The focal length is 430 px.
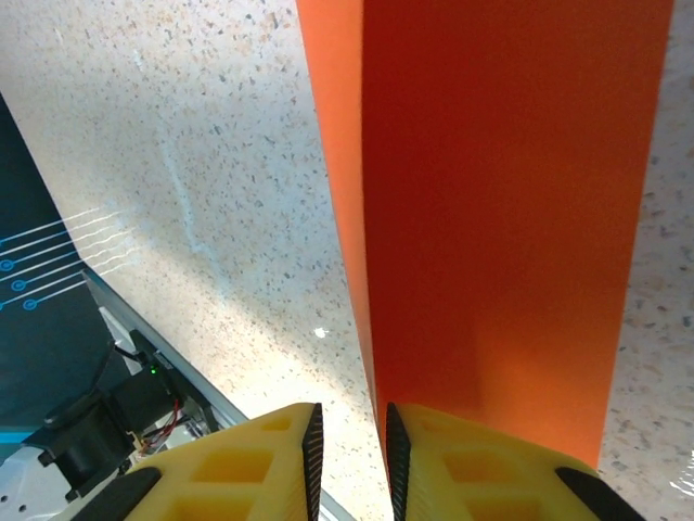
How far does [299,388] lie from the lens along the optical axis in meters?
0.256

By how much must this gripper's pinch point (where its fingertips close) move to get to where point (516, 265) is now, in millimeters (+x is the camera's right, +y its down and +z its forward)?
(42, -34, 17)

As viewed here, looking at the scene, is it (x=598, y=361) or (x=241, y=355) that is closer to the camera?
(x=598, y=361)

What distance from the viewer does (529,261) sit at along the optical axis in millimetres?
107

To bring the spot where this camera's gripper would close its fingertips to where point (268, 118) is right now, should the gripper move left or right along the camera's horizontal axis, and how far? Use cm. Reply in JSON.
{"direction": "left", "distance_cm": 3.2}

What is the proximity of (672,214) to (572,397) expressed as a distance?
0.058 m

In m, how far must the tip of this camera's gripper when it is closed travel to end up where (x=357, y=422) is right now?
0.139

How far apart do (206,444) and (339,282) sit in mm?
111

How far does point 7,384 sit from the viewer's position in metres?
0.675

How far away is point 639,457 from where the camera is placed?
0.112 meters

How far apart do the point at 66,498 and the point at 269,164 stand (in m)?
0.426

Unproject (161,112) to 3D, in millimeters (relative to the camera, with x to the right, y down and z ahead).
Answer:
(-101, -82, 227)

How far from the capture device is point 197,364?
1.360ft

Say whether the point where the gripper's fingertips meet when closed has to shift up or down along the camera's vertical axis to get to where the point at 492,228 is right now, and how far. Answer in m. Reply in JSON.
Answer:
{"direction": "up", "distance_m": 0.044}

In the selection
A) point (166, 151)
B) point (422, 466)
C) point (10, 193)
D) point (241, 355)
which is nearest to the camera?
point (422, 466)

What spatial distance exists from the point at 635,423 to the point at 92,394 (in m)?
0.503

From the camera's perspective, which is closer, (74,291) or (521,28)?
(521,28)

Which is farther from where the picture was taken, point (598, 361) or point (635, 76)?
point (598, 361)

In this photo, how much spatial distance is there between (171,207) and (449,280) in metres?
0.215

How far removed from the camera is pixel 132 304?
20.29 inches

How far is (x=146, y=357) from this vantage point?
1.779 feet

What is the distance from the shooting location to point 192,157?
0.734 feet

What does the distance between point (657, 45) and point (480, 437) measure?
7.5 cm

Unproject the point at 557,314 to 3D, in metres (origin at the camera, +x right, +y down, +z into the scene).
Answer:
(0.054, 0.013, 0.109)

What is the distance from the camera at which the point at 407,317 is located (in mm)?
148

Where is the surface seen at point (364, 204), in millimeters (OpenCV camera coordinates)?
(5, -20, 139)

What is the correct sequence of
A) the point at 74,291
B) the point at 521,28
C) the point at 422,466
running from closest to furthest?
the point at 422,466 < the point at 521,28 < the point at 74,291
